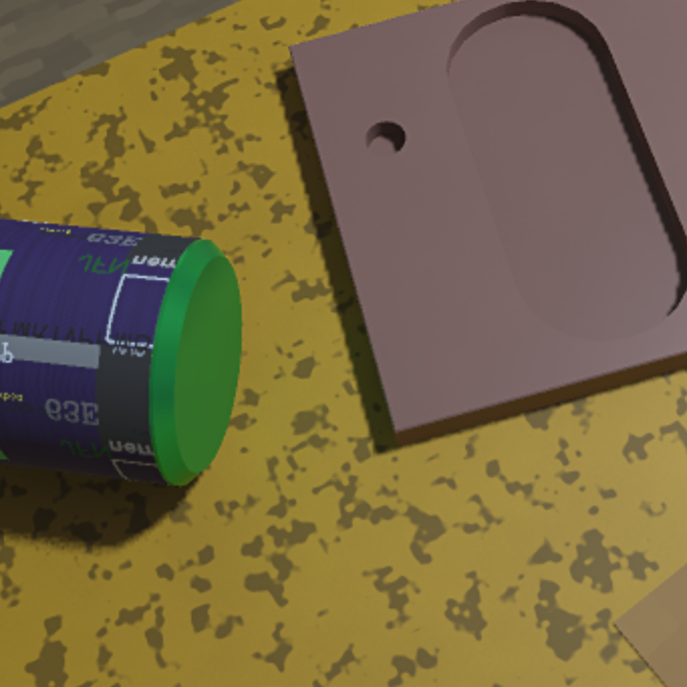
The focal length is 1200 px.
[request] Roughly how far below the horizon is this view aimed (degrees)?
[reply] About 65°.
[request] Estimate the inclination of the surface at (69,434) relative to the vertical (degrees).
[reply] About 29°.
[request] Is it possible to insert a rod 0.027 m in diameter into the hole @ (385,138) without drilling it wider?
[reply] No.
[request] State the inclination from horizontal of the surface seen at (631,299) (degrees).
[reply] About 0°.
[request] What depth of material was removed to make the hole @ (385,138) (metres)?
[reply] About 0.007 m.
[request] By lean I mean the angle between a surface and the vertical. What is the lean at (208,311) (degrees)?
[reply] About 0°.
